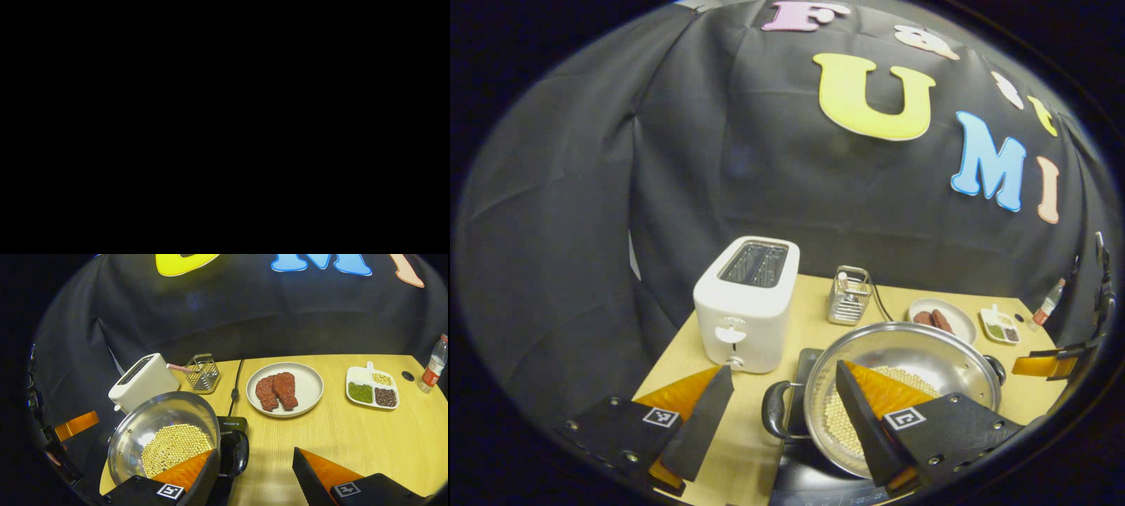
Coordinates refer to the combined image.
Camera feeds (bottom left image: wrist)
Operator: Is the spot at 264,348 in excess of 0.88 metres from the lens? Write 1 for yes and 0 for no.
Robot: 0
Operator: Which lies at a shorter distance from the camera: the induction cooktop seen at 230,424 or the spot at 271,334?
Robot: the induction cooktop seen at 230,424
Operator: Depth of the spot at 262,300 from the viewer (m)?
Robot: 0.423 metres
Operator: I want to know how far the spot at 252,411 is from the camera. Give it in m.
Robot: 0.373 metres
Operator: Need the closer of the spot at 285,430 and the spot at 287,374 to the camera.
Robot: the spot at 285,430
